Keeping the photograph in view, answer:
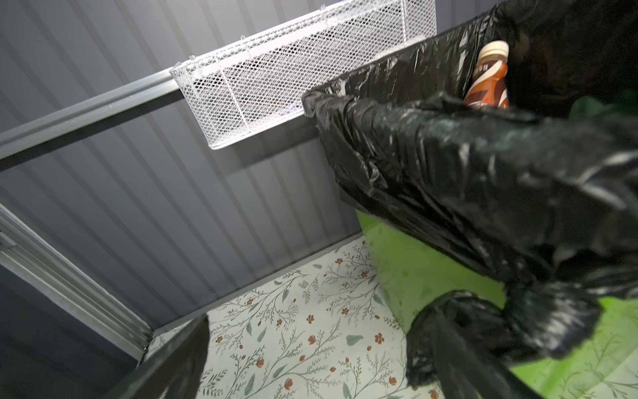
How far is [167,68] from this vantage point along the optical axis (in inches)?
15.07

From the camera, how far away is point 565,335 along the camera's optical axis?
73mm

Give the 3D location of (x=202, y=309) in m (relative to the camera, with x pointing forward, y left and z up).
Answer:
(0.596, 0.312, -0.274)

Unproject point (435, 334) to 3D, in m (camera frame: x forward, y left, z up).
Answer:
(0.091, -0.047, -0.052)

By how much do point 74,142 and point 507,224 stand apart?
590 millimetres

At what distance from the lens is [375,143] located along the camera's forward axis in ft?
0.388

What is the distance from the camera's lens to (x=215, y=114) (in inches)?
12.56

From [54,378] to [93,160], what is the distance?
382 mm

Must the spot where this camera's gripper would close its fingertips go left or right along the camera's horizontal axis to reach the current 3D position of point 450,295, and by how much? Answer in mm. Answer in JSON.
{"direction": "right", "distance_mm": 60}

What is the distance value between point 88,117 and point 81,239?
0.253m

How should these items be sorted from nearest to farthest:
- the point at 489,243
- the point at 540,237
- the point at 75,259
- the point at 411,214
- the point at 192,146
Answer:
the point at 540,237
the point at 489,243
the point at 411,214
the point at 192,146
the point at 75,259

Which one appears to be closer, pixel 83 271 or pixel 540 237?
pixel 540 237

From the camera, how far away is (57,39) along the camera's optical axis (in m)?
0.334

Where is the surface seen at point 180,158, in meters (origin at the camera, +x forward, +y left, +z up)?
(0.444, 0.275, 0.076)

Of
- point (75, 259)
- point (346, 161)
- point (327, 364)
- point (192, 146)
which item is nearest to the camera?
point (346, 161)

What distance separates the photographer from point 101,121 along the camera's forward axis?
1.271 feet

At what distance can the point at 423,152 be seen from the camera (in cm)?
8.7

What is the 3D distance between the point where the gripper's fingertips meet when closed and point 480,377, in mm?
56

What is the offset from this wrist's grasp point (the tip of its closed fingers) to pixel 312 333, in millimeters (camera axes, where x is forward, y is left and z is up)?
(344, 13, -194)

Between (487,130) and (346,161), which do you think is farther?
(346,161)

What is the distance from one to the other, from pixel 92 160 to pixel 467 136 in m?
0.573

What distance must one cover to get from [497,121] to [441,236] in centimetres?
6.0

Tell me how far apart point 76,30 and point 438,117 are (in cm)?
52.2

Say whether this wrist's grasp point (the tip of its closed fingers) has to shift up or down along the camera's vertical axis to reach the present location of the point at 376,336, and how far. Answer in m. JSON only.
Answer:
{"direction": "down", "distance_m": 0.176}

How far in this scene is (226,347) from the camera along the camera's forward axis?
1.558 ft

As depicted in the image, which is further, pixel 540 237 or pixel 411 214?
pixel 411 214

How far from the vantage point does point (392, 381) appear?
340 mm
